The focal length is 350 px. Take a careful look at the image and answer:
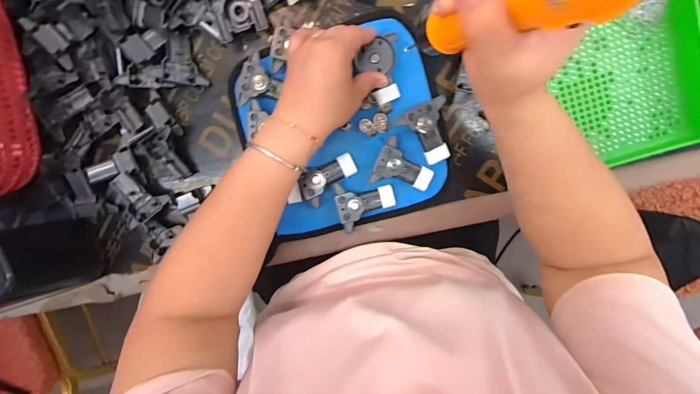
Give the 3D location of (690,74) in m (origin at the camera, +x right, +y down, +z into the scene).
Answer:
(0.336, -0.121, 0.332)

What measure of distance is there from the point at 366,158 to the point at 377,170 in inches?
1.20

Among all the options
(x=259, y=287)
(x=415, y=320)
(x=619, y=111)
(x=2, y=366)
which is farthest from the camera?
(x=2, y=366)

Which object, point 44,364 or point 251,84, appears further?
point 44,364

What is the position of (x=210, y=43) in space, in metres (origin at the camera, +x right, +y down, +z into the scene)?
(-0.157, -0.172, 0.399)

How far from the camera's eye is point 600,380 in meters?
0.221

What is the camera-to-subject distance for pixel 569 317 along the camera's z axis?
0.269 m

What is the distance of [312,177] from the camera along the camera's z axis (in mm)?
388

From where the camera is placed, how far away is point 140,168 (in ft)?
1.364

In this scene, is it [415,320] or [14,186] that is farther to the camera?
[14,186]

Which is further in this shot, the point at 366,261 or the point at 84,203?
the point at 84,203

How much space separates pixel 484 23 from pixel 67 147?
1.526ft

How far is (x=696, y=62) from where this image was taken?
0.324 metres

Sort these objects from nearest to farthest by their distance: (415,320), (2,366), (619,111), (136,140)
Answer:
(415,320) → (619,111) → (136,140) → (2,366)

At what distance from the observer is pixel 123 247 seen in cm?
44.2

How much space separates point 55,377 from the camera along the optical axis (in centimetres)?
86.3

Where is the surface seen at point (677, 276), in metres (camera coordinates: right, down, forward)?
(0.551, 0.134, 0.561)

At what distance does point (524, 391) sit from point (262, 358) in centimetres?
19.1

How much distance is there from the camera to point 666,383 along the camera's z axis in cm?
20.3

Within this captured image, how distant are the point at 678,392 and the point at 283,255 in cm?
34.8

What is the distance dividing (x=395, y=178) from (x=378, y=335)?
18.3cm

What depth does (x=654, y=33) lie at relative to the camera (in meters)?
0.343

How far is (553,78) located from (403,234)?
0.231 metres
